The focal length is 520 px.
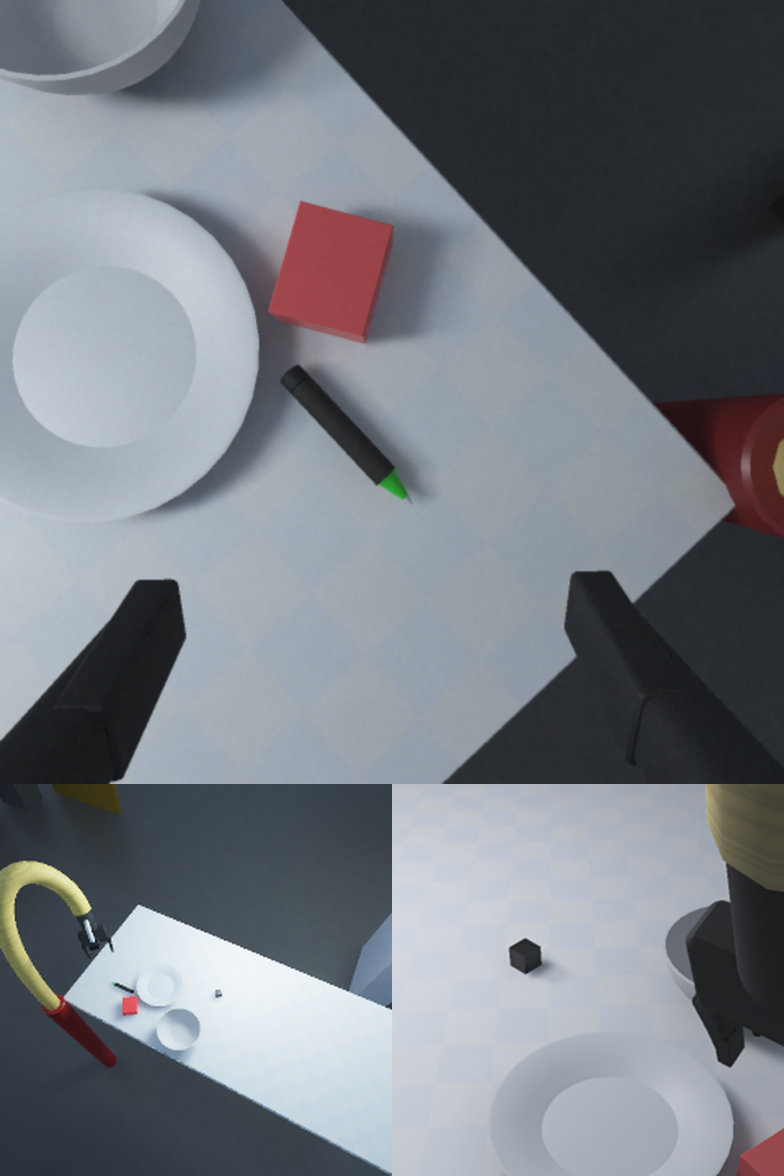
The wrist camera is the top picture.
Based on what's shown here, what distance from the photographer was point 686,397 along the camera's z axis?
121.1cm

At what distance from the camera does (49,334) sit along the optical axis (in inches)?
12.43

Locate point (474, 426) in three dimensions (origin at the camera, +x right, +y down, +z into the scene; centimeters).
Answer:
(5.0, 2.1, 31.9)

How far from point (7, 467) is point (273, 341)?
16.8 centimetres

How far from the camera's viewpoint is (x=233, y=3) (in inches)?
13.14

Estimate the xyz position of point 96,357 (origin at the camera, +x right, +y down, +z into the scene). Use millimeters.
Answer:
(-180, -21, 315)

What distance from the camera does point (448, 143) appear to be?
1242 millimetres

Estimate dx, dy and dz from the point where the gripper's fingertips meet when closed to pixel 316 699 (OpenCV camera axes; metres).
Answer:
(-0.042, 0.143, 0.213)

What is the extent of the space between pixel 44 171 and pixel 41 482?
193 mm

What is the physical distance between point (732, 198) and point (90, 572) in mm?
1476

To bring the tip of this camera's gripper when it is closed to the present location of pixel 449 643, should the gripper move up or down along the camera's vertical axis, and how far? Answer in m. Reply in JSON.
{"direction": "down", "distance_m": 0.111}

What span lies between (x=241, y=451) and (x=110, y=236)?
15.2 centimetres

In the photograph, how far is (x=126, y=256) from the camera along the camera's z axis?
316 millimetres

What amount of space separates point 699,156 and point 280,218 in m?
1.31

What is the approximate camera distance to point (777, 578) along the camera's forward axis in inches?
46.80

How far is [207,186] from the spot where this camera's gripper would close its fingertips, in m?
0.31

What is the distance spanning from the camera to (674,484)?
318 millimetres

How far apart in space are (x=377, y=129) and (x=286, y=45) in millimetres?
80

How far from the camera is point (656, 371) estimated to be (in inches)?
47.80

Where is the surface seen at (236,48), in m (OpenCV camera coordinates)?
(-0.100, -0.220, 0.332)

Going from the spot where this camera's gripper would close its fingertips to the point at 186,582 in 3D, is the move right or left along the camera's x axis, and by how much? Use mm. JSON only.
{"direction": "left", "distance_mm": 120}

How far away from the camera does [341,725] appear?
1.010 ft
